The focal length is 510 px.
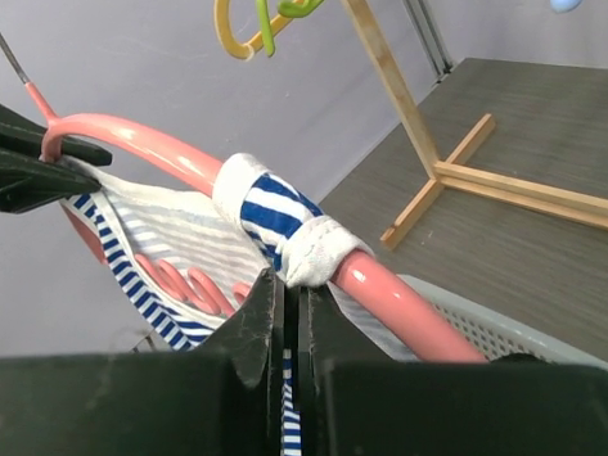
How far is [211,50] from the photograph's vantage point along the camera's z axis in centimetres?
77.6

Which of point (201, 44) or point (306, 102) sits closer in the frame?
point (201, 44)

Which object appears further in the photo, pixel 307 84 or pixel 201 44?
pixel 307 84

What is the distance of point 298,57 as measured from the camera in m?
0.85

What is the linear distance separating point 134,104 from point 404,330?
71.5 centimetres

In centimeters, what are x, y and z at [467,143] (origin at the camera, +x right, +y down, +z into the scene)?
(24.6, -12.8, 75.6)

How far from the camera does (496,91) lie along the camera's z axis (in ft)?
2.74

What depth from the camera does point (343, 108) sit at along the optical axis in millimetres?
934

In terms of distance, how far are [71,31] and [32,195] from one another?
0.44m

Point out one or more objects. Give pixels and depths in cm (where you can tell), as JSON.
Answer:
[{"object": "pink bar", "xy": [406, 296]}, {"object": "strap", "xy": [279, 220], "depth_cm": 13.5}]

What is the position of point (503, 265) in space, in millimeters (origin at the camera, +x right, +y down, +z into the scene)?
(241, 45, 607)

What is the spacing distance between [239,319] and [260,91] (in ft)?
2.56

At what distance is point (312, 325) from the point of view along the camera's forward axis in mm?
97

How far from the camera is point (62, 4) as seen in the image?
658 mm

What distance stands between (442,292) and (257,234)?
1.282 ft

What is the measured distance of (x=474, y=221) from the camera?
2.214ft

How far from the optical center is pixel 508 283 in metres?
0.59

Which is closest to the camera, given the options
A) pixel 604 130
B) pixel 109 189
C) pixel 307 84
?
pixel 109 189
